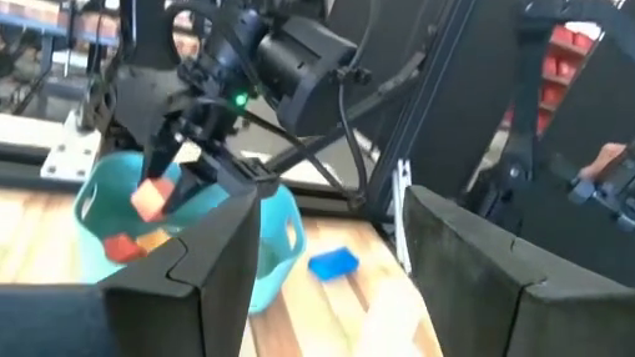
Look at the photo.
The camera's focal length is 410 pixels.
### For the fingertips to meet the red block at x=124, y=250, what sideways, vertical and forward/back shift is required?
17.3 cm to the left, 17.0 cm down and 21.6 cm forward, gripper frame.

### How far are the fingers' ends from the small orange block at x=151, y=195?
Around 30.2 cm to the small orange block at x=151, y=195.

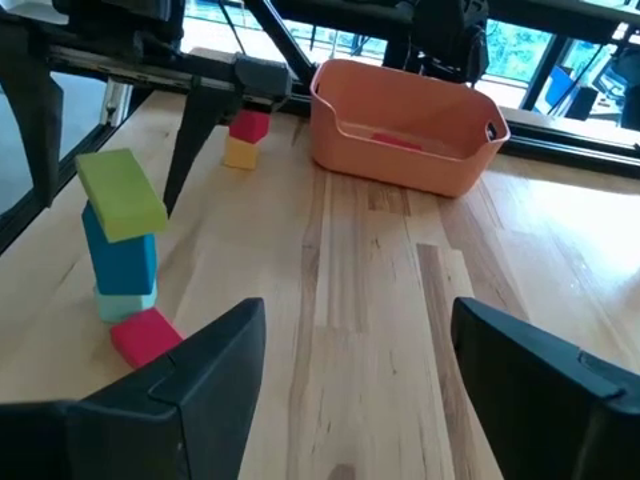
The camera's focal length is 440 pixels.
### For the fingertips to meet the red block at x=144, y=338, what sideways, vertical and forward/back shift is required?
11.9 cm to the left, 9.0 cm down and 12.7 cm forward, gripper frame.

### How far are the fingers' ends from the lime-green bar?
Around 14.9 cm to the lime-green bar.

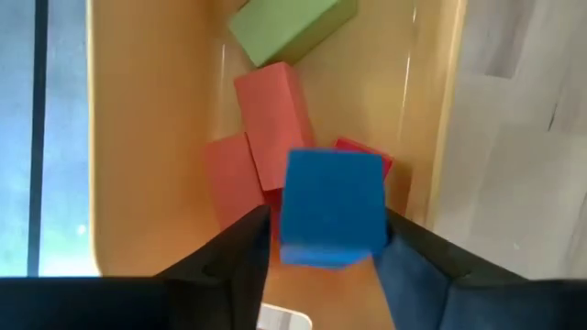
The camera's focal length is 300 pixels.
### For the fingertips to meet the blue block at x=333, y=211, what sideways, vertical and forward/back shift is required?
0.0 cm to the right, 1.6 cm up and 2.4 cm back, gripper frame.

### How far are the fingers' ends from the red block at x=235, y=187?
Around 6.4 cm to the red block at x=235, y=187.

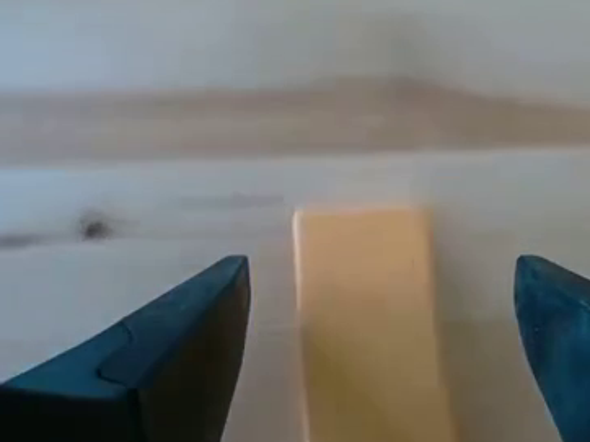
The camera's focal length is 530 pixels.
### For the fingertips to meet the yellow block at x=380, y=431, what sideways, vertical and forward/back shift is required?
0.1 cm to the left, 3.1 cm down and 0.8 cm back, gripper frame.

